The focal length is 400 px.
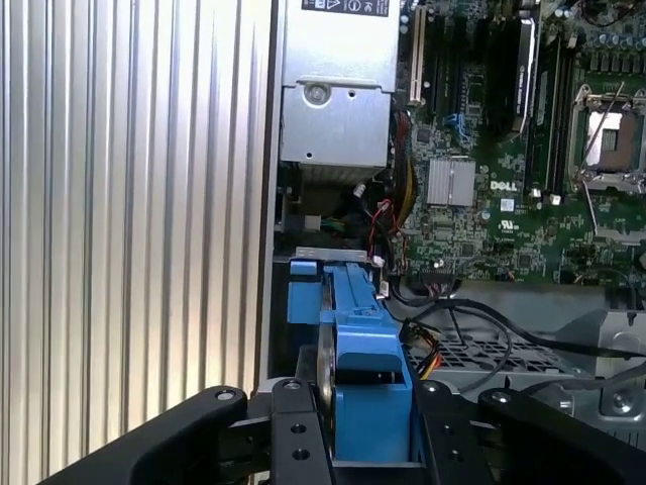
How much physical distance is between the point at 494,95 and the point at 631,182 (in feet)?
0.54

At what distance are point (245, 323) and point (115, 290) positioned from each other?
13.8cm

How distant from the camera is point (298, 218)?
267 millimetres

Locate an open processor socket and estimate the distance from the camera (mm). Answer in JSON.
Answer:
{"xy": [611, 136], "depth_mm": 385}

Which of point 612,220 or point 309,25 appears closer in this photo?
point 309,25

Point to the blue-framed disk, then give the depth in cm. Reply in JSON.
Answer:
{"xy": [355, 323], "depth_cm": 12.7}

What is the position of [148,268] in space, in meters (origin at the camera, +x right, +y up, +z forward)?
(-0.180, -0.021, 0.408)

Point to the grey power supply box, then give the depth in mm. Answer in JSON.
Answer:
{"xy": [333, 121], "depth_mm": 234}

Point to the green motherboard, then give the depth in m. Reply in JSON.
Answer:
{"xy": [485, 212], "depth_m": 0.380}

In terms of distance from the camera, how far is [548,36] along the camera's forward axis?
1.190 ft

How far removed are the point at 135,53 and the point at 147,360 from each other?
0.31 metres

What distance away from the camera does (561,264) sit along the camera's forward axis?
1.295ft

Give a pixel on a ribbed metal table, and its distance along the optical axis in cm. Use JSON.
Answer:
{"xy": [132, 202], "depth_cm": 40.1}

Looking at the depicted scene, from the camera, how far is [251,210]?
15.84 inches

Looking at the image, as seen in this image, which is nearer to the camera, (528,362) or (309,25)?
(309,25)

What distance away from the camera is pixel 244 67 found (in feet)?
1.29

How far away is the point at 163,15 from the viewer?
38.4 centimetres

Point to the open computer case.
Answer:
[271,304]

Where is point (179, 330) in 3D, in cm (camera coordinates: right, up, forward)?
(-15.1, -8.7, 41.4)

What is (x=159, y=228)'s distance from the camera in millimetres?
405

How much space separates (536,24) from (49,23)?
0.44 meters

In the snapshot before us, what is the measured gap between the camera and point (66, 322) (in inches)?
16.09

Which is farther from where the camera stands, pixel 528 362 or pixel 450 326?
pixel 450 326
